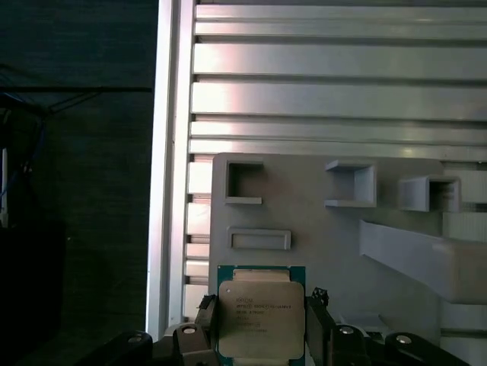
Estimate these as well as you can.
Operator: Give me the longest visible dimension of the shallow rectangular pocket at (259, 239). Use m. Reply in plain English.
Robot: End to end, the shallow rectangular pocket at (259, 239) spans about 0.058 m.
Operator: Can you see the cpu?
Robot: yes
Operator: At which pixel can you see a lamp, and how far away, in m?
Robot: This image doesn't seem to have a lamp in it.
